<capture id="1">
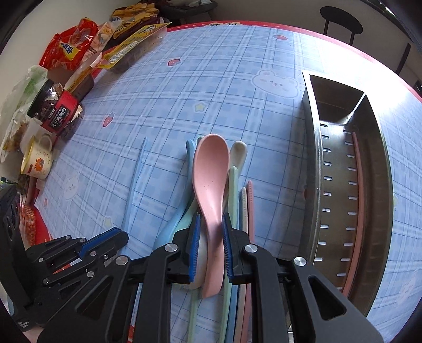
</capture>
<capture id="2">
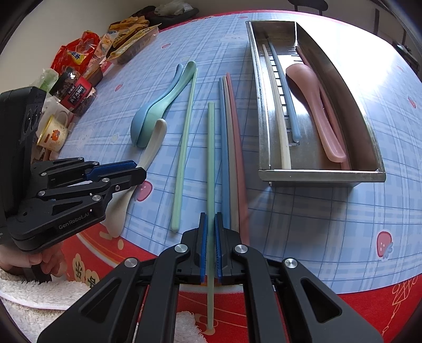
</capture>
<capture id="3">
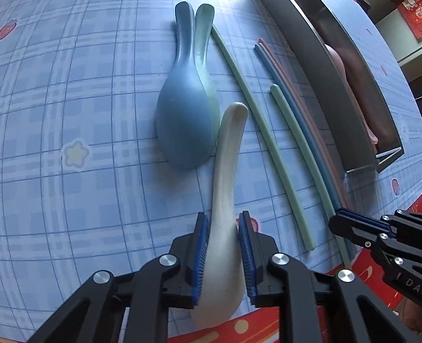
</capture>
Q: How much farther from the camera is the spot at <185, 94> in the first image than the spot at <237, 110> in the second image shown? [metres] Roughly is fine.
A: 0.04 m
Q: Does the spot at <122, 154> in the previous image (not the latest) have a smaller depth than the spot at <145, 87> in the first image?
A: yes
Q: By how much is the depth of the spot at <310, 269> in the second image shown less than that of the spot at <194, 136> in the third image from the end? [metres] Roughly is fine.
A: 0.09 m
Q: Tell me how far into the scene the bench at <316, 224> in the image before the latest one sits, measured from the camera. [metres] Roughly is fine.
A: ~0.10 m
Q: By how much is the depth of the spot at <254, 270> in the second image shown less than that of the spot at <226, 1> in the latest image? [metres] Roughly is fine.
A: 0.13 m
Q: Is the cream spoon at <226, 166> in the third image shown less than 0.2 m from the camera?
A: yes
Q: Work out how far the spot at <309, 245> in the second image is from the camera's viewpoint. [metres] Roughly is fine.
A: ~0.10 m
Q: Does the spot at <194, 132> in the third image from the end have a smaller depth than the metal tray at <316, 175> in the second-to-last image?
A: no
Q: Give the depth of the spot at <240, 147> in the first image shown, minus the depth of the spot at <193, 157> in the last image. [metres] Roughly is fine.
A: 0.02 m
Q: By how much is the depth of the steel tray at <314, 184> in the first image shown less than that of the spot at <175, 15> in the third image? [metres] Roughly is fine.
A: 0.05 m
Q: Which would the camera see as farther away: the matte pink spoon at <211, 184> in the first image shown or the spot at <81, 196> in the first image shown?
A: the spot at <81, 196> in the first image shown
